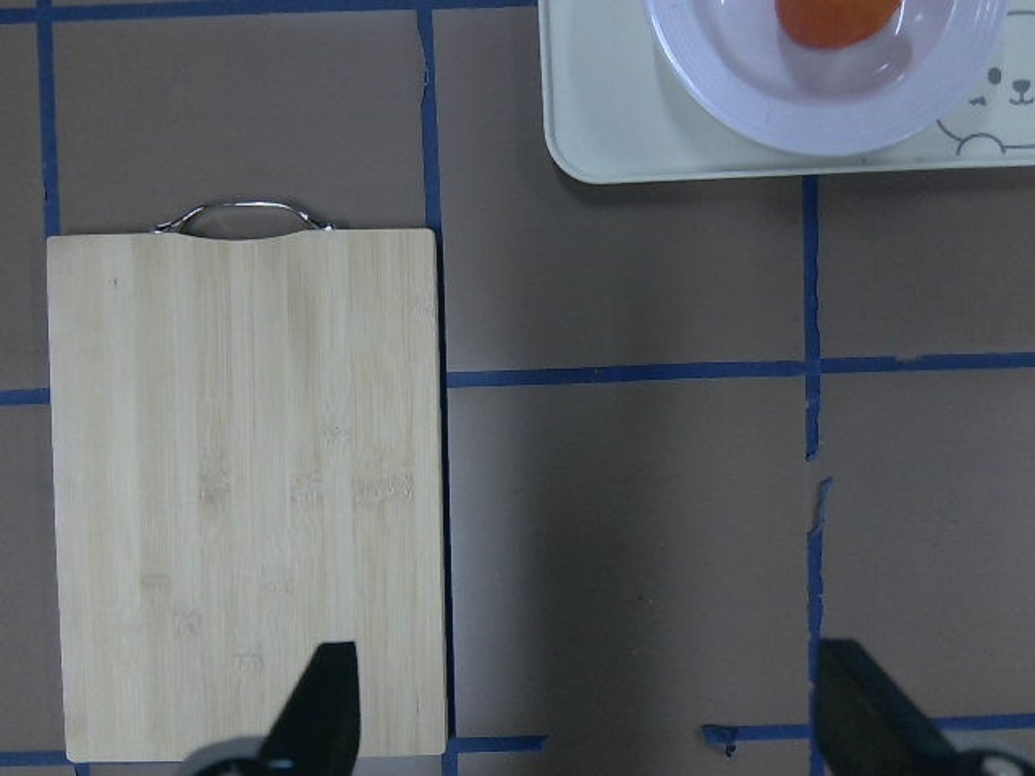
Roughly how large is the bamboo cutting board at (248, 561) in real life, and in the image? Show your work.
Actual size ≈ 31.3 cm
Opposite edges: (241, 242), (253, 735)
Size in the image = sqrt((253 - 241)^2 + (735 - 242)^2) = 493 px
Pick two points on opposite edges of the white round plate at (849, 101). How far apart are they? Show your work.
Actual size ≈ 18.5 cm
Opposite edges: (678, 77), (977, 77)
Size in the image = 977 - 678 = 299 px
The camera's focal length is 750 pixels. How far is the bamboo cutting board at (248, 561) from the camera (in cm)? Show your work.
Depth = focal length * actual size / size in the image = 750 * 31.3 / 493 = 47.6 cm
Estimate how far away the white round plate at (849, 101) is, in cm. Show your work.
Depth = focal length * actual size / size in the image = 750 * 18.5 / 299 = 46.4 cm
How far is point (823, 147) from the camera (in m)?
0.467
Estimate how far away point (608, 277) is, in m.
0.481
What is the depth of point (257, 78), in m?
0.475
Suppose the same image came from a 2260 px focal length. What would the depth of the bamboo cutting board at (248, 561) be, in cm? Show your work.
Depth = focal length * actual size / size in the image = 2260 * 31.3 / 493 = 143.5 cm
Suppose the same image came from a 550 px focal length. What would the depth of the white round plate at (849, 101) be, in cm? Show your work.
Depth = focal length * actual size / size in the image = 550 * 18.5 / 299 = 34.0 cm
